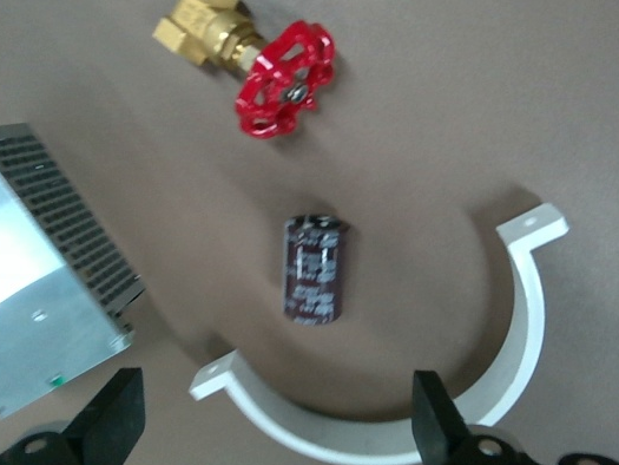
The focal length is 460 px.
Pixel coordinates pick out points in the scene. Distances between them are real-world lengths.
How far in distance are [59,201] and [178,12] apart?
4.45 inches

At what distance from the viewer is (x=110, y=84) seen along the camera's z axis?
22.2 centimetres

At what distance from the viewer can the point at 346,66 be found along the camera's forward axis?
205mm

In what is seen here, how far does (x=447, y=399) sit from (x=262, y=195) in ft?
0.444

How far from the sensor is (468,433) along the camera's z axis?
0.116 metres

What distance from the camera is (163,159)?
0.756ft

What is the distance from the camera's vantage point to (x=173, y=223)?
241 millimetres

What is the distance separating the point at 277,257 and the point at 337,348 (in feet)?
0.199

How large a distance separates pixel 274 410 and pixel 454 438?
6.06 inches

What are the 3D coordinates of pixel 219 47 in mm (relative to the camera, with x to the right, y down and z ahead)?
(-36, -75, 183)

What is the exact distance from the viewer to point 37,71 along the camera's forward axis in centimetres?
22.5

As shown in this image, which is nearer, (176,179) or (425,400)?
(425,400)

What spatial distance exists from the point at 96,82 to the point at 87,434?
0.566ft

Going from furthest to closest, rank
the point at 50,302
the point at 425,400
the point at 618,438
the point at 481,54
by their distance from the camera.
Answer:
the point at 618,438 → the point at 50,302 → the point at 481,54 → the point at 425,400

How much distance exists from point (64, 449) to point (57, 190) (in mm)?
160

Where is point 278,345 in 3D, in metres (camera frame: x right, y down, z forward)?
(-0.017, 0.062, 0.255)

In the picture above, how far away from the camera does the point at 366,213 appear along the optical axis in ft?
0.740

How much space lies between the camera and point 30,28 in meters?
0.219

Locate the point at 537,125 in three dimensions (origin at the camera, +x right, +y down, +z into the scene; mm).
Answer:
(102, -48, 202)

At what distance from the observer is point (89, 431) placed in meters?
0.116

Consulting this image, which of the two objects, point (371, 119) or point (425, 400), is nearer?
point (425, 400)

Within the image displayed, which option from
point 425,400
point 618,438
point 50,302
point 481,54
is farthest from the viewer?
point 618,438

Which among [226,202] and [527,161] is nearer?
[527,161]
